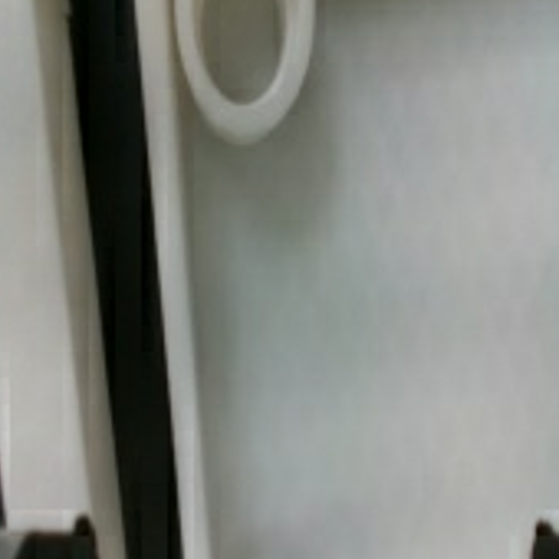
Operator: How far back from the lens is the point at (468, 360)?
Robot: 171mm
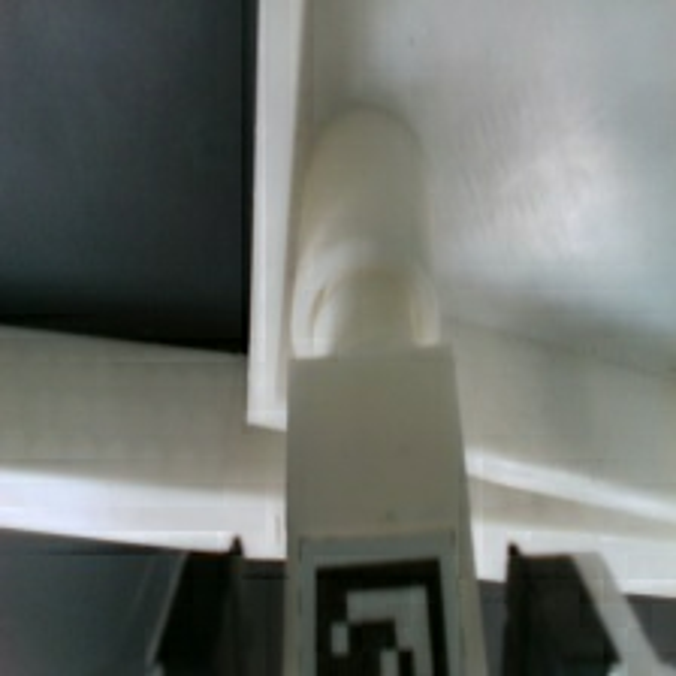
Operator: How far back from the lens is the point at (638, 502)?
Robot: 133mm
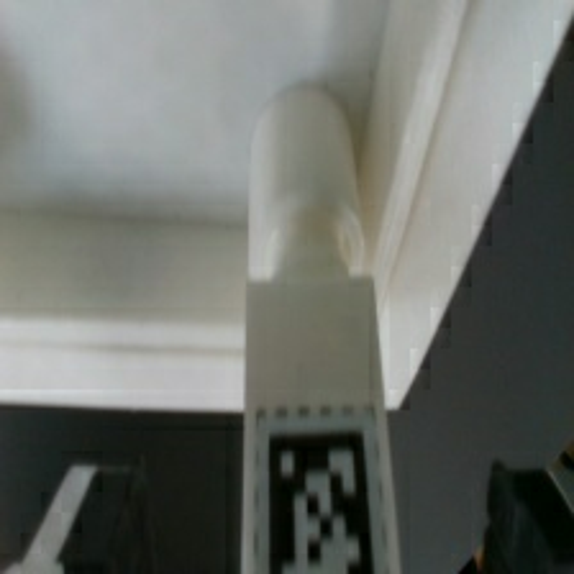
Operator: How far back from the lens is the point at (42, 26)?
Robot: 107mm
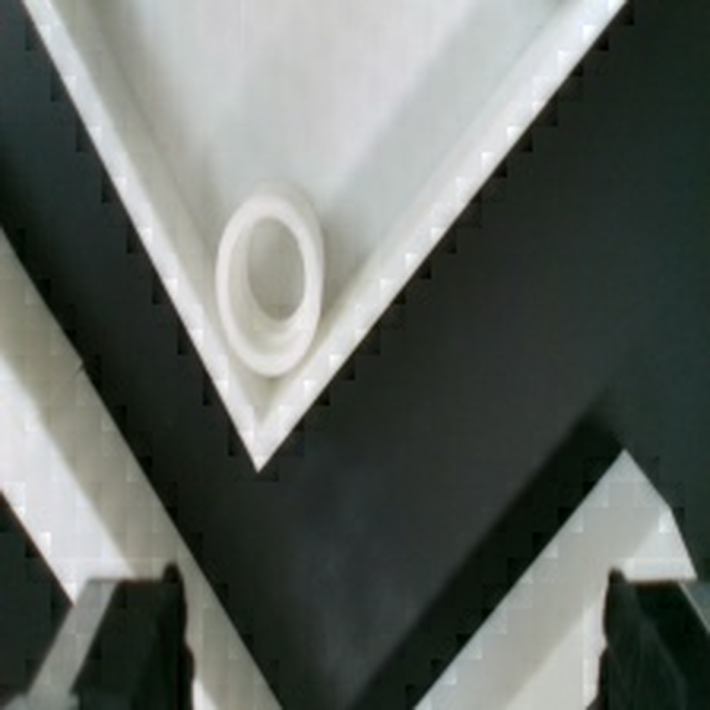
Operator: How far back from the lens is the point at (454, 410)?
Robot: 195mm
